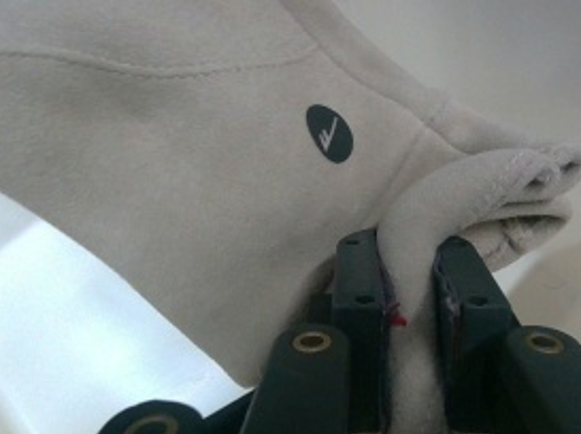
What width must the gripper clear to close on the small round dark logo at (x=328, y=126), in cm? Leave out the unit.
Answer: 1.7
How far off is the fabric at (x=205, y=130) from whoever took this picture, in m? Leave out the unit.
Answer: 0.104
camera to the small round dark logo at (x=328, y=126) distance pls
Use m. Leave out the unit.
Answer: 0.133
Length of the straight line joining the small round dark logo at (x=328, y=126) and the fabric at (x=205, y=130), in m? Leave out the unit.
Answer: 0.040
